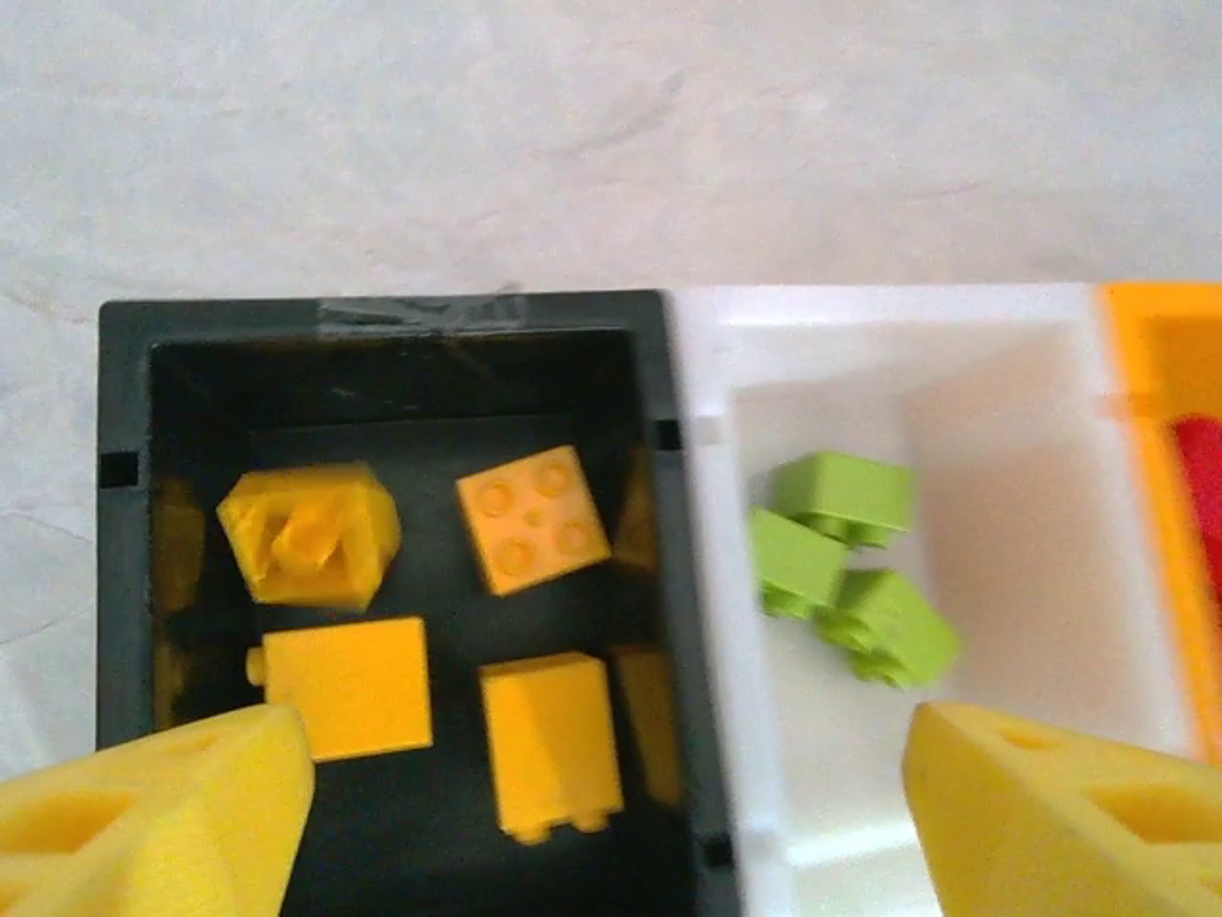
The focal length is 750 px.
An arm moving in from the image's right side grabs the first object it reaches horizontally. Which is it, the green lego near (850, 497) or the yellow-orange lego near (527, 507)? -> the green lego
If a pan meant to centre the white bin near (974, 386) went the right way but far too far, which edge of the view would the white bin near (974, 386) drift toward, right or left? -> left
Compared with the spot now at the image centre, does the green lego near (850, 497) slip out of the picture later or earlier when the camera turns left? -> earlier
